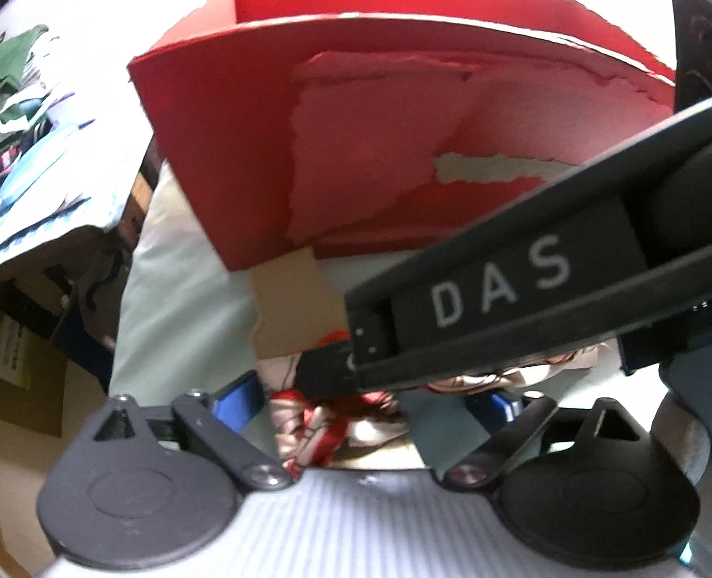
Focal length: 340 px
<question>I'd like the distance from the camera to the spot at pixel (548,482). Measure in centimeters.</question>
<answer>about 5.1 centimeters</answer>
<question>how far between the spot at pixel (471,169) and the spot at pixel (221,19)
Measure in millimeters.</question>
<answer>about 179 millimeters</answer>
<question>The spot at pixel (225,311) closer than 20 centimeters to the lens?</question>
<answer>yep</answer>
